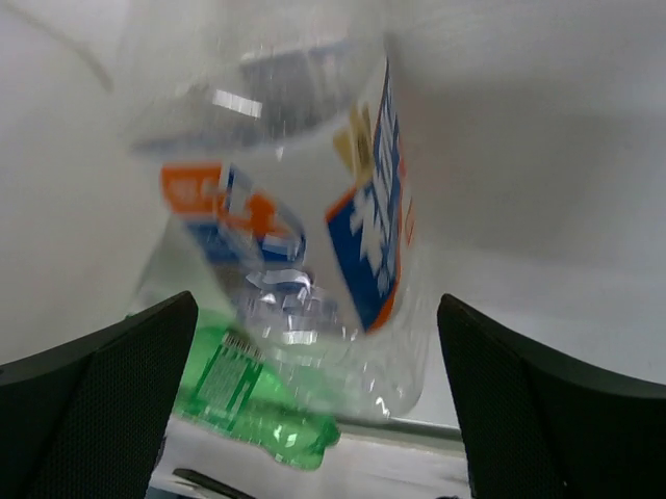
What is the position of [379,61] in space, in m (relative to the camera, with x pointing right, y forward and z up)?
(0.014, 0.125, 0.060)

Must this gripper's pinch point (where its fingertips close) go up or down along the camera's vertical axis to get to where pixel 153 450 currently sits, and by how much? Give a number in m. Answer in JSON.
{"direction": "down", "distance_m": 0.040}

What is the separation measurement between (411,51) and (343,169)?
57mm

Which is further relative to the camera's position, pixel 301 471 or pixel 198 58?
pixel 301 471

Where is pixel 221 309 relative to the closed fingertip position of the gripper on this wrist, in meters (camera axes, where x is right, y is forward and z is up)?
(-0.068, 0.121, -0.019)

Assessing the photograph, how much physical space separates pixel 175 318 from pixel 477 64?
0.122m

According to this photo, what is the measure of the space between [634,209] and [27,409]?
0.177 meters

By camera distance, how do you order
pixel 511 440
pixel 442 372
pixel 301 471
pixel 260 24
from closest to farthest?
pixel 511 440 → pixel 260 24 → pixel 442 372 → pixel 301 471

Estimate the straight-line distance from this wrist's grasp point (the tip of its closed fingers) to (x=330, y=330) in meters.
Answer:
0.025

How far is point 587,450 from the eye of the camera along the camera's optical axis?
62 mm

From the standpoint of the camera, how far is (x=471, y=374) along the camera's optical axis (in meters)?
0.113

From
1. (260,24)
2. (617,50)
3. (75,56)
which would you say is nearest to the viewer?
(617,50)

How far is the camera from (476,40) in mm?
115

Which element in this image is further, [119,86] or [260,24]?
[119,86]

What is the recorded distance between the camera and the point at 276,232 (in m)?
0.100

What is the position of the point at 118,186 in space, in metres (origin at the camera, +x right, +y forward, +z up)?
(-0.109, 0.205, 0.035)

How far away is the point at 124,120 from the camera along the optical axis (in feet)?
0.569

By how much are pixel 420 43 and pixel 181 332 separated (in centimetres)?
11.9

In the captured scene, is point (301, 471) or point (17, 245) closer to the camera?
point (17, 245)

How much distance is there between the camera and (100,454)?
90 millimetres

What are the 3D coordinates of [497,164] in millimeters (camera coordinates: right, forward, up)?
(57, 142, 32)

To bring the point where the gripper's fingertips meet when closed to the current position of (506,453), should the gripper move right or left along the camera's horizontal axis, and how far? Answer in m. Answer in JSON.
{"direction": "right", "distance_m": 0.045}

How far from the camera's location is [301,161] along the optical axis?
0.288ft

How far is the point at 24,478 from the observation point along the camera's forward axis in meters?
0.071

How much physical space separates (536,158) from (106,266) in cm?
25.8

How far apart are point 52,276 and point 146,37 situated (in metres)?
0.205

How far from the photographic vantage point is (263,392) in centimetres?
25.9
